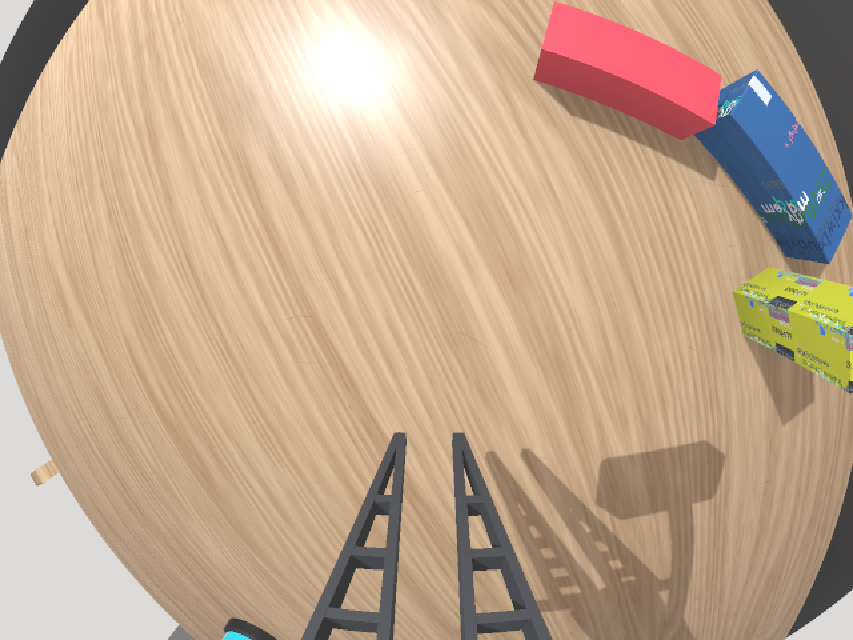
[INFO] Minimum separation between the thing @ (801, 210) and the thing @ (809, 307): 1.6 cm
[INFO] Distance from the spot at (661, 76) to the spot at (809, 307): 11.7 cm
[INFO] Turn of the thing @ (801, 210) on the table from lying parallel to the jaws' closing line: 38 degrees
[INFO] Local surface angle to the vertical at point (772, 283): 0 degrees
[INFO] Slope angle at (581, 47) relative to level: 0 degrees
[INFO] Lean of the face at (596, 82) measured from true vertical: 0 degrees
